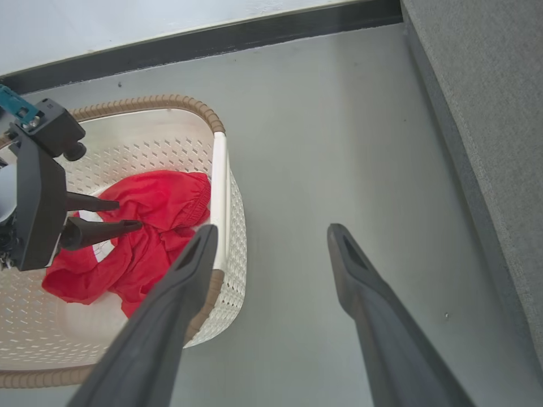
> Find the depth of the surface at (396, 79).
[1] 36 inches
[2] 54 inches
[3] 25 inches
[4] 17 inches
4
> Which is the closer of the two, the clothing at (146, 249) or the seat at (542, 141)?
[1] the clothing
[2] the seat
2
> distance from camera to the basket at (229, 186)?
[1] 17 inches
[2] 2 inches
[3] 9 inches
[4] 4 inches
3
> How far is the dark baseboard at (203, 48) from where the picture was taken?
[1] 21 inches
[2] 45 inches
1
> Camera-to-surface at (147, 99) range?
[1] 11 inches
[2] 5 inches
1
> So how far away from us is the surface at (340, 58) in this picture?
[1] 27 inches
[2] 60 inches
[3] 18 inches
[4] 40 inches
3
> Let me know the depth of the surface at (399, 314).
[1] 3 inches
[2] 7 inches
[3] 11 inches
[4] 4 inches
1
